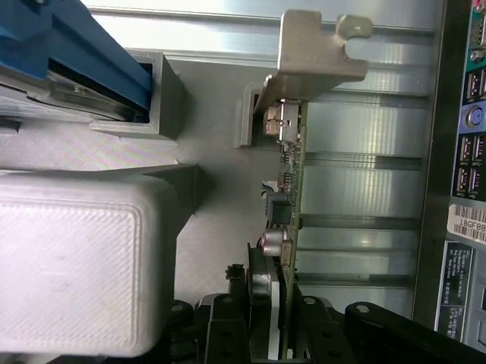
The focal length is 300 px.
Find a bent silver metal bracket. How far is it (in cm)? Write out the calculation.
Position in the image: (316, 49)
Opposite edges: (277, 61), (367, 70)
Span in pixels = √((367 − 277)² + (70 − 61)²) = 90 px
Real span ≈ 2.2 cm
Depth = focal length × real span / span in pixels = 300 × 2.2 / 90 = 7.3 cm
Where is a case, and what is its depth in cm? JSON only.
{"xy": [468, 175], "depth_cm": 16.6}
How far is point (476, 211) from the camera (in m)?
0.160
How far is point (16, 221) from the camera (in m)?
0.044
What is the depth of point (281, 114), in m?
0.105
